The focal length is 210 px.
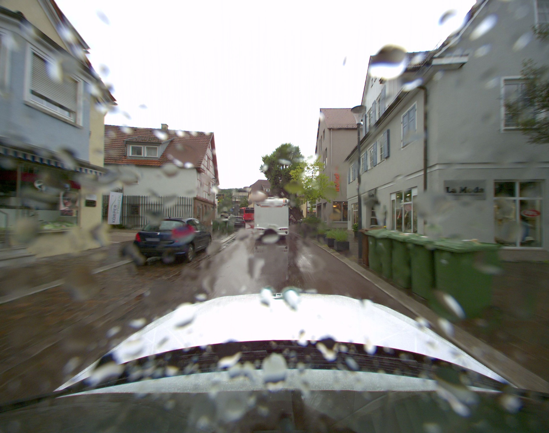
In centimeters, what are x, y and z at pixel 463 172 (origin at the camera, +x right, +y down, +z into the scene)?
(598, -137, 665)

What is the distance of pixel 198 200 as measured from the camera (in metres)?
20.0

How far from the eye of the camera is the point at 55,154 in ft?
20.7

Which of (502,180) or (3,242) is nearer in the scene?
(3,242)

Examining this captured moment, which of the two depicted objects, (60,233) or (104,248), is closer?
(60,233)

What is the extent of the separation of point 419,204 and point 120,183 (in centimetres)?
2184

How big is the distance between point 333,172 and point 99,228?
21115 millimetres

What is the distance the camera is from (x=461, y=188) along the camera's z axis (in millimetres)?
6639

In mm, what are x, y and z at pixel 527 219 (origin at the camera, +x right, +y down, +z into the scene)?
(8532, 137, 7036)

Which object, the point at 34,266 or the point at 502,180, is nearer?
the point at 34,266

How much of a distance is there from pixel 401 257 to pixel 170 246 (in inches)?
234

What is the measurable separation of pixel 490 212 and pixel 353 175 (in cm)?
1136

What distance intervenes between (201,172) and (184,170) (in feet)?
7.69

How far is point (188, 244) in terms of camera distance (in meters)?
6.65

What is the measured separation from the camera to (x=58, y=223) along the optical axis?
7.15 m

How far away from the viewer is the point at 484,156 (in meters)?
6.53

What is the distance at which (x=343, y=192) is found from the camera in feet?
77.2

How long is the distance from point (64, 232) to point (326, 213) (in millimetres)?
24279

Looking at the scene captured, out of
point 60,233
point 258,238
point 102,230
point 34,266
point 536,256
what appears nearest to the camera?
point 34,266

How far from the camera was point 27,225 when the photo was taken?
6.35m

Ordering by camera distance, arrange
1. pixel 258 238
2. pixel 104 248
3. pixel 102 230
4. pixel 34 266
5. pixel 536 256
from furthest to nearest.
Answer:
pixel 258 238 > pixel 102 230 > pixel 104 248 > pixel 536 256 > pixel 34 266

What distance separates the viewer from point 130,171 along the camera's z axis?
18.2 meters

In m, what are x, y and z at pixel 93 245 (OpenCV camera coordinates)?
(-7.55, 1.21, 8.41)
